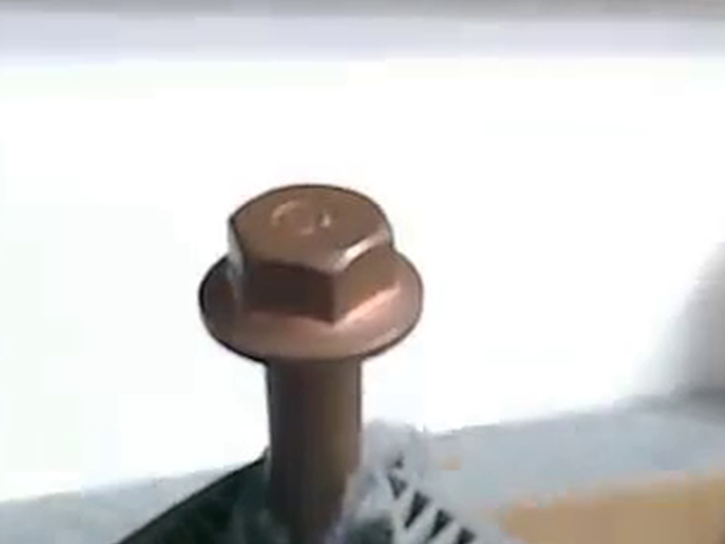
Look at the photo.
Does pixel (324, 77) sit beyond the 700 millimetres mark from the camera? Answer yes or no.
no
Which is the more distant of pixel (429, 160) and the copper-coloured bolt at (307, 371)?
pixel (429, 160)
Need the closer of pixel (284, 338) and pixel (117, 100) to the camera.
pixel (284, 338)
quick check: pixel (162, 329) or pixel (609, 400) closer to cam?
pixel (162, 329)
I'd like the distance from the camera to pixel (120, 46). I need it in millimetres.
486 millimetres
